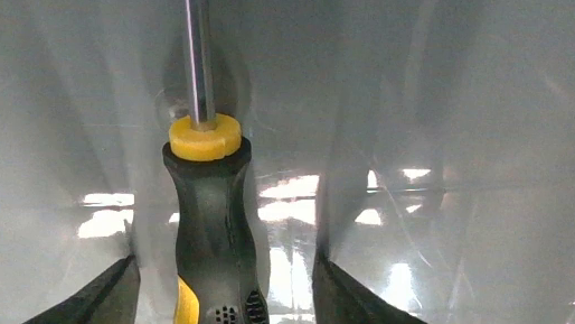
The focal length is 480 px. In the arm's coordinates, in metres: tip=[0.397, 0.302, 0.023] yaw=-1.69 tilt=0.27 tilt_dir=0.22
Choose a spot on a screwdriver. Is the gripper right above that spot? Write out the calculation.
Screwdriver: at (217, 281)
Going straight down, the gripper lands at: (226, 267)
Error right in the picture: about 0.000 m
Error up in the picture: about 0.014 m (as if seen from straight overhead; perspective puts the point's pixel below the landing spot)
Picture right, in the arm's axes = (cos(yaw), sin(yaw)) = (cos(-1.69), sin(-1.69)) = (-0.119, -0.993)
Picture up, in the arm's axes = (-sin(yaw), cos(yaw)) = (0.993, -0.119)
Move = error right * picture right + error up * picture up = 0.000 * (-0.119, -0.993) + 0.014 * (0.993, -0.119) = (0.014, -0.002) m
New position = tip + move = (0.397, 0.302) + (0.014, -0.002) = (0.411, 0.300) m
Length of the move = sqrt(0.014^2 + (-0.002)^2) = 0.014 m
Lined up (within 0.02 m)? 0.014 < 0.02, so yes
